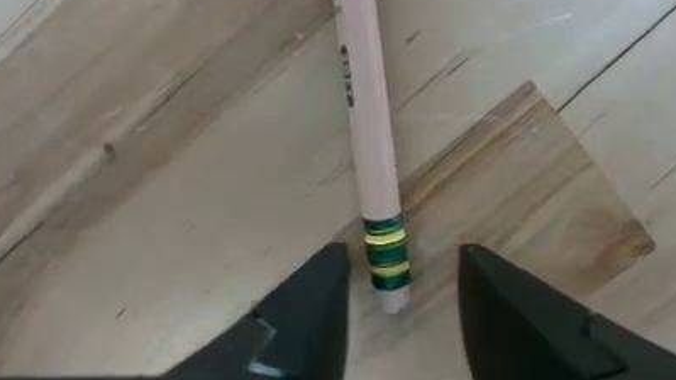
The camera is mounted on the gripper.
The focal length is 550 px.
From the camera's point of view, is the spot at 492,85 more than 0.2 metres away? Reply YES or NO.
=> NO
